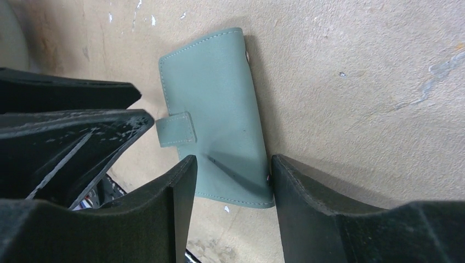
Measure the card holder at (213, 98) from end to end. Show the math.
True size ~ 10.6 cm
Endpoints: (193, 41), (223, 201)
Size in the image = sqrt((223 - 193)**2 + (201 - 41)**2) = 163 px
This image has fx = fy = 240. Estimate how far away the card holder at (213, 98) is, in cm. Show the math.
Distance from the camera = focal length * true size / size in the image = 240 * 10.6 / 163 = 15.6 cm
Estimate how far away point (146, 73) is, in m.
0.216
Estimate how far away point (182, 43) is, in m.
0.176
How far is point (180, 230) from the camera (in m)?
0.105
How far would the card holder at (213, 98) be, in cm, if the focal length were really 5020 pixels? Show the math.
Distance from the camera = focal length * true size / size in the image = 5020 * 10.6 / 163 = 326.5 cm
